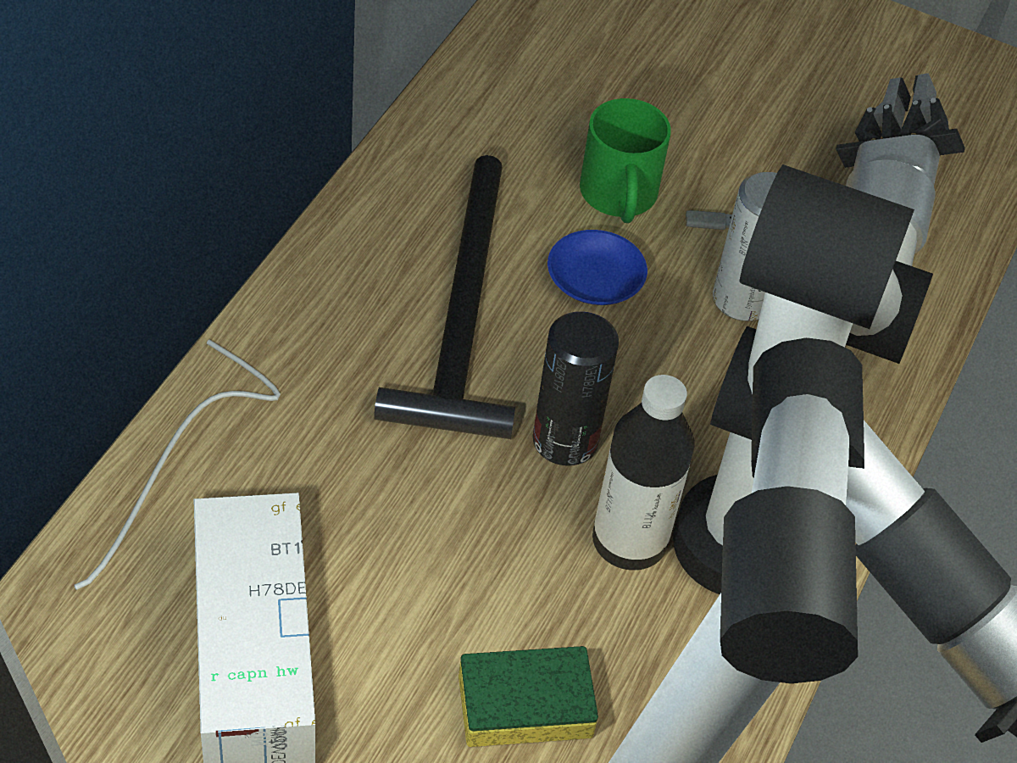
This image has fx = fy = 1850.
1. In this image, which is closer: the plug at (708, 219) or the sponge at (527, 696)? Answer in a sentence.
The sponge is closer to the camera.
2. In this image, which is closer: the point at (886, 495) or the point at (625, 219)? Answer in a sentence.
The point at (886, 495) is closer to the camera.
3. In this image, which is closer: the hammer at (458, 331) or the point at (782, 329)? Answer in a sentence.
The point at (782, 329) is closer to the camera.
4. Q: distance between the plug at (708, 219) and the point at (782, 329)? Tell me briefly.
51 cm or so.
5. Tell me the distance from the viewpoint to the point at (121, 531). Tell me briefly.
Somewhere near 140 cm.
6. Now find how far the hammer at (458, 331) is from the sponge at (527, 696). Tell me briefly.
Around 34 cm, point to point.
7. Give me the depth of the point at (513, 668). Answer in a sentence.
Its depth is about 132 cm.
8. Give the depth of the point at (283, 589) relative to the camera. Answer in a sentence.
It's roughly 129 cm from the lens.
